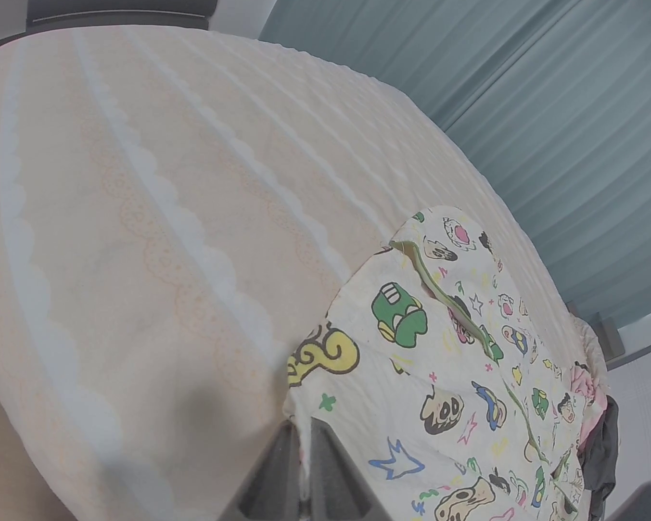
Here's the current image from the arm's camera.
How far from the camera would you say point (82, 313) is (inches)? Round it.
3
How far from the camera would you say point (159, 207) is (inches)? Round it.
5
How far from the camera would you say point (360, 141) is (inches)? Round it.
13
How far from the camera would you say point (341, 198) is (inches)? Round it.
9
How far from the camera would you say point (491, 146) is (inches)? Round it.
48
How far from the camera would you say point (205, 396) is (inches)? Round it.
3
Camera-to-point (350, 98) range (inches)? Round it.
18
